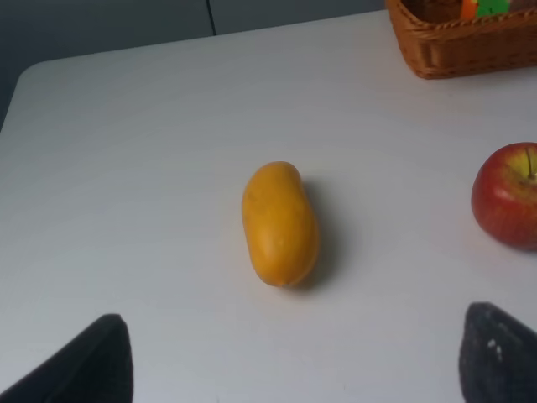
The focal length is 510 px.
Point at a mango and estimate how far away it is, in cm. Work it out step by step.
Position in the image: (279, 224)
Edge pixels: (245, 232), (316, 217)
Apparent size = √((316 - 245)² + (232 - 217)²) = 73 px
Actual size ≈ 5.9 cm
Distance from the camera = focal length · actual size / apparent size = 510 · 5.9 / 73 = 41.2 cm
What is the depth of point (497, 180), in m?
0.38
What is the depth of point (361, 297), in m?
0.41
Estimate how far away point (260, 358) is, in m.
0.39
